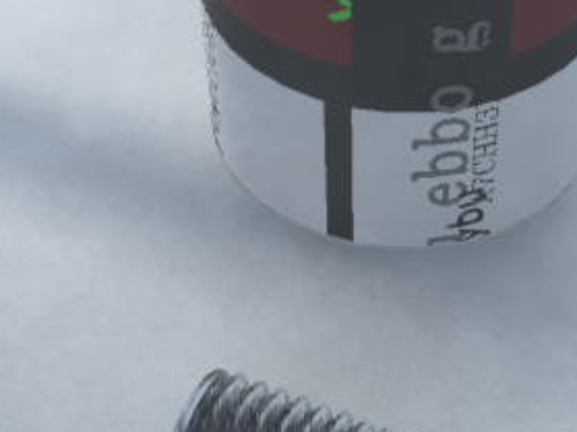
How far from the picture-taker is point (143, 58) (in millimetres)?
340

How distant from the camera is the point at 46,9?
0.350m

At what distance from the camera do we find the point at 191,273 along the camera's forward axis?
30.5 cm

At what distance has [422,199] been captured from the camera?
0.293 metres
